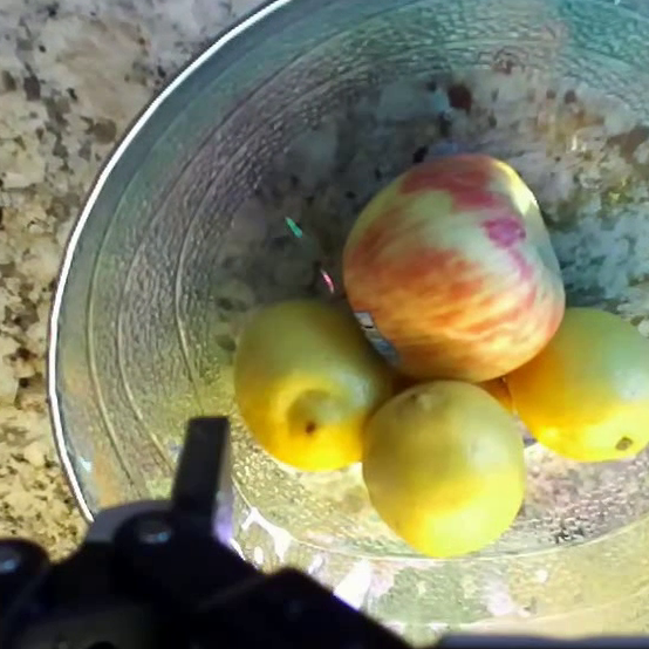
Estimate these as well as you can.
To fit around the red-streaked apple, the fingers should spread 7.0 cm.
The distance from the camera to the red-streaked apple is 27.8 cm.
